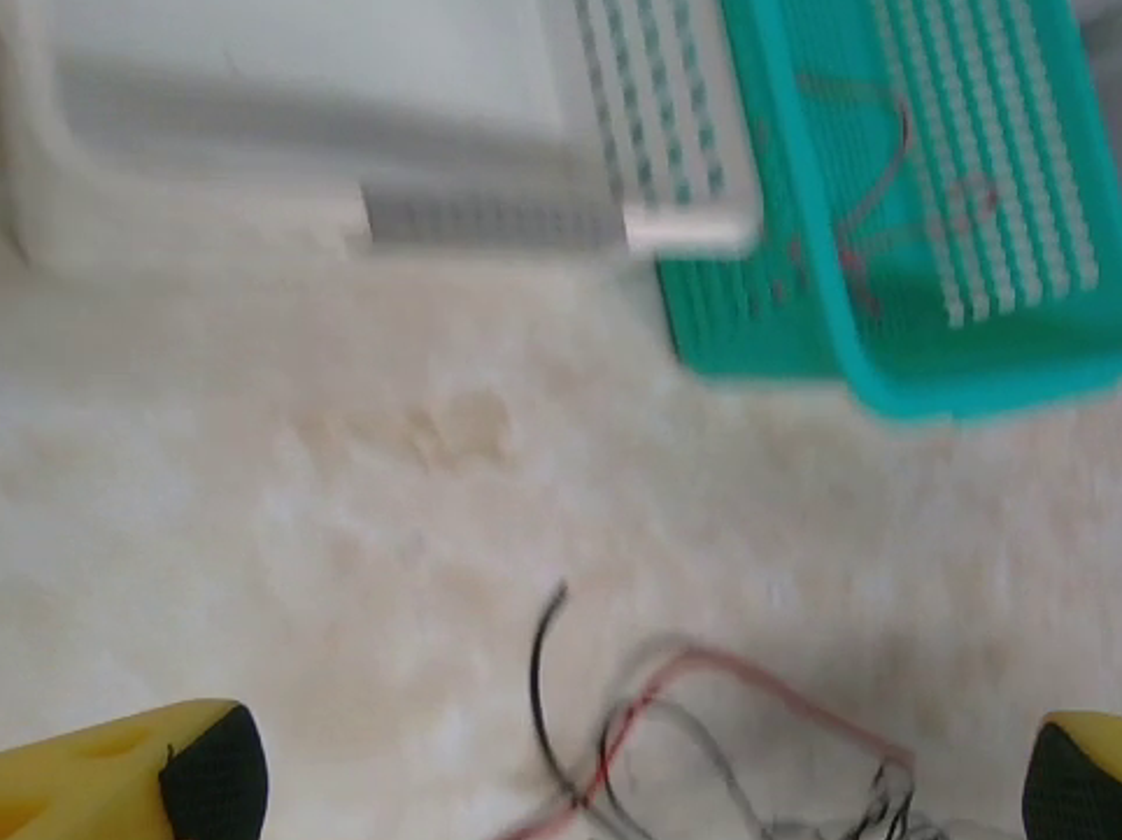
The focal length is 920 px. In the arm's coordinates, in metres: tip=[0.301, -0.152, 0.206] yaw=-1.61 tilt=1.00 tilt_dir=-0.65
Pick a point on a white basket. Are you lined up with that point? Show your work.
White basket: pixel (282, 54)
Going straight down, the gripper lands at: (144, 718)
Error right in the picture ≈ 0.007 m
Error up in the picture ≈ 0.201 m
Picture right, in the arm's axes = (cos(yaw), sin(yaw)) = (cos(-1.61), sin(-1.61)) = (-0.039, -0.999)
Picture up, in the arm's axes = (-sin(yaw), cos(yaw)) = (0.999, -0.039)
Move = error right × picture right + error up × picture up = 0.007 × (-0.039, -0.999) + 0.201 × (0.999, -0.039) = (0.201, -0.015) m
Goal = tip + move = (0.301, -0.152) + (0.201, -0.015) = (0.502, -0.167) m
Distance to move = √(0.201² + (-0.015)²) = 0.202 m
Lined up (within 0.02 m)? 0.202 ≥ 0.02, so no
